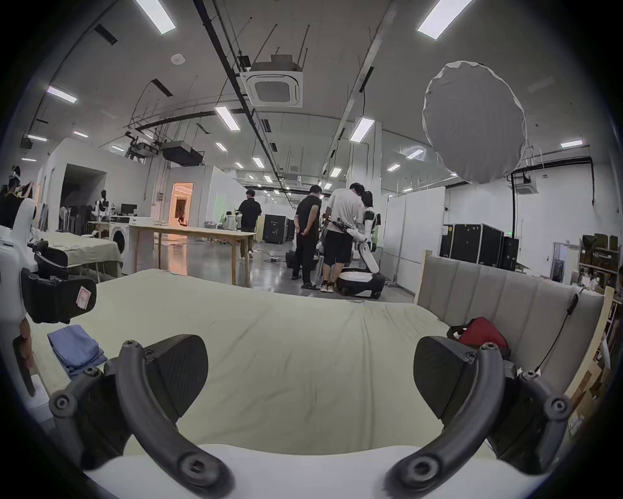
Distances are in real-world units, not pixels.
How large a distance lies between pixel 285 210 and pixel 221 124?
4574 millimetres

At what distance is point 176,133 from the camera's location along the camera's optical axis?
5005 mm

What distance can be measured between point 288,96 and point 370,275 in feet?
11.002

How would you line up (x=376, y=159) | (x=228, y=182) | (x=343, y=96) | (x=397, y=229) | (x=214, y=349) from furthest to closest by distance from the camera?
(x=228, y=182), (x=376, y=159), (x=343, y=96), (x=397, y=229), (x=214, y=349)

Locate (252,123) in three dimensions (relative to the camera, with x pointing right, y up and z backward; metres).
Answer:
(-1.578, 3.376, -4.055)

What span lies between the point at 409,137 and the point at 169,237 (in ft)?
32.902

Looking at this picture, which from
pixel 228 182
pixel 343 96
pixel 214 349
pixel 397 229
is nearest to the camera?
pixel 214 349

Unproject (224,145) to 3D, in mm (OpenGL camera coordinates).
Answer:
(-3638, 4359, -6373)

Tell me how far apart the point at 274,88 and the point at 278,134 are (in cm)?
477.3

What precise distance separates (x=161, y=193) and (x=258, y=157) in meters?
4.364

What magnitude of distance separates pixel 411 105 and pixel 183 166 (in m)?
8.591

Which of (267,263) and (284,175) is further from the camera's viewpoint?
(284,175)

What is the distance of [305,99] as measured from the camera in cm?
448.0

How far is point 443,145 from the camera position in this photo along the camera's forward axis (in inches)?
37.93

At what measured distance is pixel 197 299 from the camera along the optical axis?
806mm

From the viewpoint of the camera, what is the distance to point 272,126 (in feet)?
20.135

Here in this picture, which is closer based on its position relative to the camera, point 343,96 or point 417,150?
point 343,96

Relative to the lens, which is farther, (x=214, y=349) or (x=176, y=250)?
(x=176, y=250)

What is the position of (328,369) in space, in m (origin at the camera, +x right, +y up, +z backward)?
(0.050, -0.355, -0.473)

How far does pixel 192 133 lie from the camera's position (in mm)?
5371

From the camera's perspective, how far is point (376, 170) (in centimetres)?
564.5

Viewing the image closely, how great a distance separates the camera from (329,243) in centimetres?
263.4

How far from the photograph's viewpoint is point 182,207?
638.1 cm
